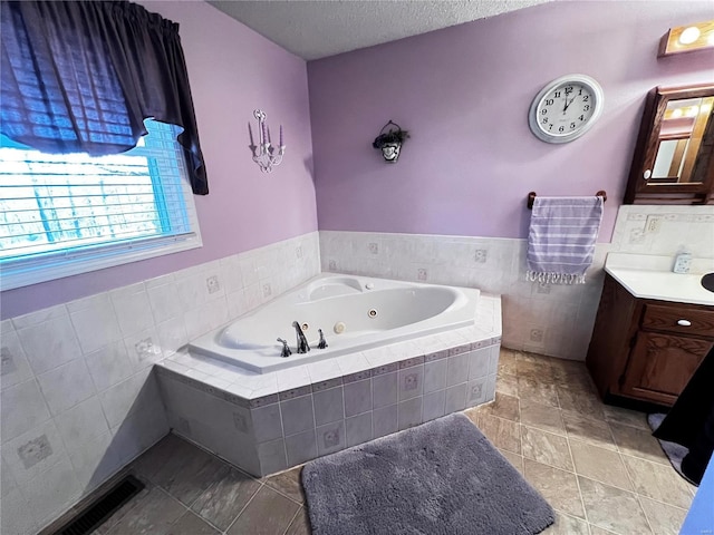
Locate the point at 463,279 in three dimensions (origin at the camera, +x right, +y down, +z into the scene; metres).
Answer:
(0.88, 0.10, 2.35)

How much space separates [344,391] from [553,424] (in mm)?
1237

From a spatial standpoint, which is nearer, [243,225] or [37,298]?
[37,298]

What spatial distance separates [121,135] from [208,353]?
1109 millimetres

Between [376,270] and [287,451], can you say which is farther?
[376,270]

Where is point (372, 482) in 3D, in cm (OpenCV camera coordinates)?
(7, 101, 134)

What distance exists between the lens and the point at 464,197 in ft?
7.19

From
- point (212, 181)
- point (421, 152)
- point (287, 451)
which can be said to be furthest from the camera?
point (421, 152)

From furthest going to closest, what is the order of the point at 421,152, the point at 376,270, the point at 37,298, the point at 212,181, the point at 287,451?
the point at 376,270
the point at 421,152
the point at 212,181
the point at 287,451
the point at 37,298

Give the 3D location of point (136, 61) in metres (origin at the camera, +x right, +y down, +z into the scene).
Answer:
(-0.97, -0.91, 1.26)

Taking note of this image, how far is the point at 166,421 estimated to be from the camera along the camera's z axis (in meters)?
1.63

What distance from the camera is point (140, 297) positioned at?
55.9 inches

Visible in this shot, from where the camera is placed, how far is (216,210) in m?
1.75

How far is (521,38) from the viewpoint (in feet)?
5.91

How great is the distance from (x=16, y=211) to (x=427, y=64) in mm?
2368

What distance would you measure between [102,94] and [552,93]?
7.86 ft

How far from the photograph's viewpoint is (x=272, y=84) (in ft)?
6.73

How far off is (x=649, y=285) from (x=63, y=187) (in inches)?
113

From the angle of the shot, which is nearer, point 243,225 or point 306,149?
point 243,225

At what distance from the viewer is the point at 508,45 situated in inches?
72.4

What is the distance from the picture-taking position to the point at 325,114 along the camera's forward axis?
2430mm

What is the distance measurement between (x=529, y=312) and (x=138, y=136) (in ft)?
8.73

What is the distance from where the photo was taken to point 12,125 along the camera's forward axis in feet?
3.13
